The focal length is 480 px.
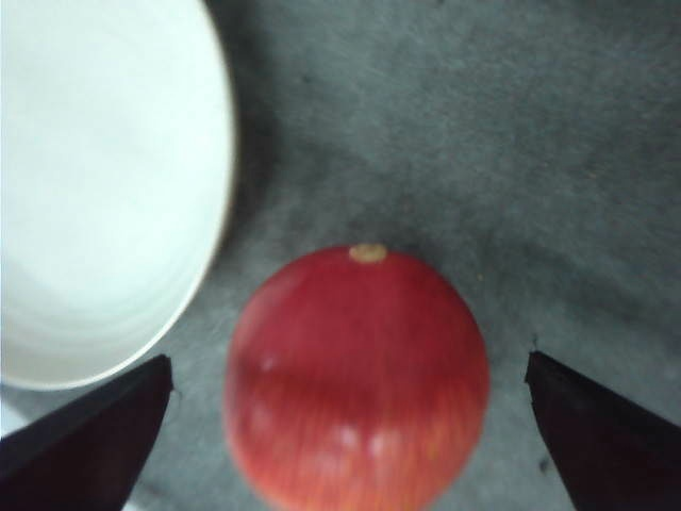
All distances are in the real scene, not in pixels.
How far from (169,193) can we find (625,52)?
174 millimetres

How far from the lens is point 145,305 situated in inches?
8.13

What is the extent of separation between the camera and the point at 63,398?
0.24 meters

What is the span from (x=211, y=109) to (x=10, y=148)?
11.7 cm

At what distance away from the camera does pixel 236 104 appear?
0.637ft

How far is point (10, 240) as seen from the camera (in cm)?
23.1

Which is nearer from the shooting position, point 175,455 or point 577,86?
point 577,86

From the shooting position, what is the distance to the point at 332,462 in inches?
3.89

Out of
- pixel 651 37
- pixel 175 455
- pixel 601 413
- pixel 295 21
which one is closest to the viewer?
pixel 601 413

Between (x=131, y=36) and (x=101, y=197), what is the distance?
0.229 ft

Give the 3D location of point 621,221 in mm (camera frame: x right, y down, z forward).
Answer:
(88, -10, 157)

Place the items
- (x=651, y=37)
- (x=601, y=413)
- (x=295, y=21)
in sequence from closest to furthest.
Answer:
1. (x=601, y=413)
2. (x=651, y=37)
3. (x=295, y=21)

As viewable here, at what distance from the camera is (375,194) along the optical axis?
0.592 feet

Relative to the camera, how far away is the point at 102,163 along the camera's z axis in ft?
0.70

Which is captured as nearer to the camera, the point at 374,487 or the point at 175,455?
the point at 374,487

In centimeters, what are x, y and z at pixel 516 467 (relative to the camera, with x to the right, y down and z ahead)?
(6.0, 7.7, 17.4)

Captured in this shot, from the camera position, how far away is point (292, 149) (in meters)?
0.19

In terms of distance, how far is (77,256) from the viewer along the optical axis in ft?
0.73

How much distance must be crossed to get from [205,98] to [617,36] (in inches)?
5.68

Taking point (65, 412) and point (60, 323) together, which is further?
point (60, 323)

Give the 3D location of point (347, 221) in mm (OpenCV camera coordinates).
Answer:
(-1, -12, 185)

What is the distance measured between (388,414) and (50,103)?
21.2 centimetres

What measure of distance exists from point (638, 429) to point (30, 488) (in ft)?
0.32
